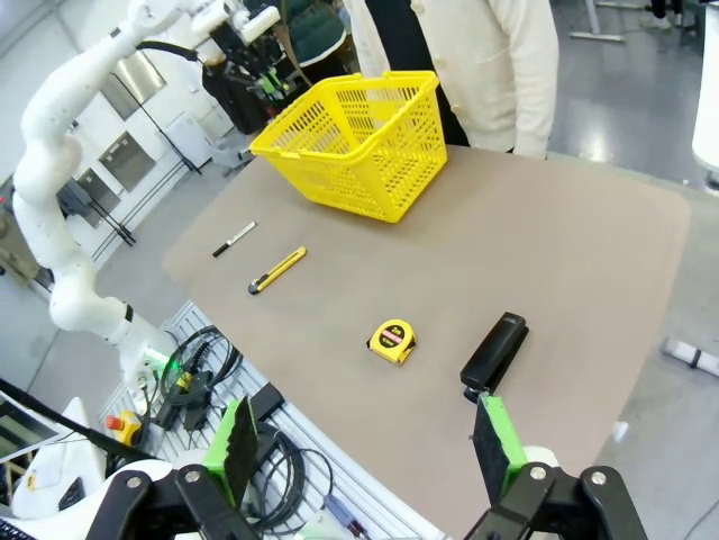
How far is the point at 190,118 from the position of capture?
4.008 meters

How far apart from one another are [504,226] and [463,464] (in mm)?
372

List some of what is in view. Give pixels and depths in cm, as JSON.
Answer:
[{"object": "stapler", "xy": [494, 352], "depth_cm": 46.2}]

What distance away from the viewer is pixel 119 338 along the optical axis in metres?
0.932

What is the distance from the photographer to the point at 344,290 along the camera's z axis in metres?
0.705

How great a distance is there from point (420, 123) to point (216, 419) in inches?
29.63

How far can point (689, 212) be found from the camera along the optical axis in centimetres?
47.0

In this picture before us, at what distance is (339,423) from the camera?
1.801 feet

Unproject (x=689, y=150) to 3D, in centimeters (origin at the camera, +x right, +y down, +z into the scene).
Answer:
(170.8, -66.7, 153.7)

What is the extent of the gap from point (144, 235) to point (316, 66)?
2725mm

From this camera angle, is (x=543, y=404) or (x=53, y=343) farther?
(x=53, y=343)

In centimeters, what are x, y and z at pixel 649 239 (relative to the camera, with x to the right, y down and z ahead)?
(42.1, -5.8, 48.5)

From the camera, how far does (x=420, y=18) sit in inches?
26.53

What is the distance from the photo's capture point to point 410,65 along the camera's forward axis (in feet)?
2.600

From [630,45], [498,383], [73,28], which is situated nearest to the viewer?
[498,383]

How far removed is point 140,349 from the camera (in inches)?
38.58

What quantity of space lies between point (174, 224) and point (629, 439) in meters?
3.801
